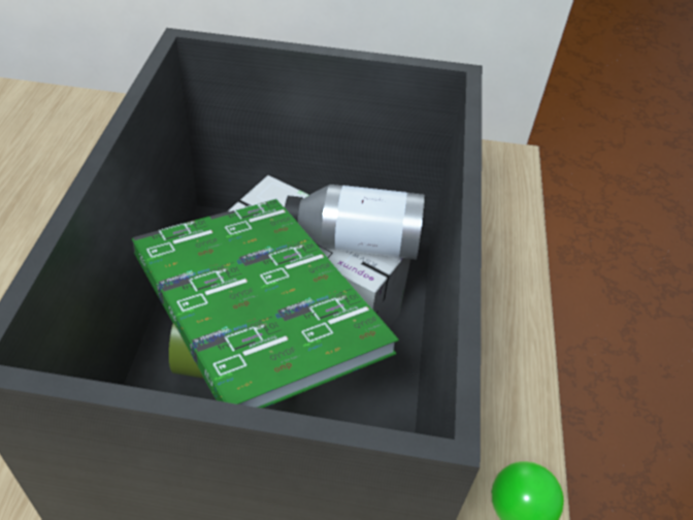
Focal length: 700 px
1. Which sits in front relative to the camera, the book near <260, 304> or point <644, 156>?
The book near <260, 304>, it seems.
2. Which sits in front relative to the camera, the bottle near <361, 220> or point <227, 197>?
The bottle near <361, 220>, it seems.
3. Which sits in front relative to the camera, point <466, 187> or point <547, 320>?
Point <466, 187>, it seems.
